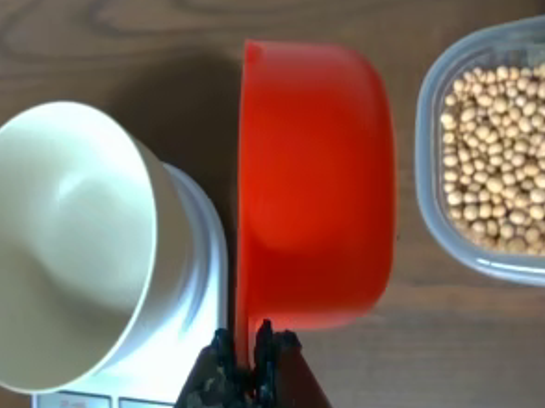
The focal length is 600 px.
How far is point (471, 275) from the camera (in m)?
0.33
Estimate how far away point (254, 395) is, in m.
0.08
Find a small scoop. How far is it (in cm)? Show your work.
Position in the image: (317, 195)
Opposite edges: (239, 199), (393, 204)
Size in pixels = √((393 − 239)² + (204 − 199)²) = 154 px
Physical size ≈ 2.6 cm
Distance = focal length × physical size / size in pixels = 600 × 2.6 / 154 = 10.1 cm
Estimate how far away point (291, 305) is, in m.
0.10
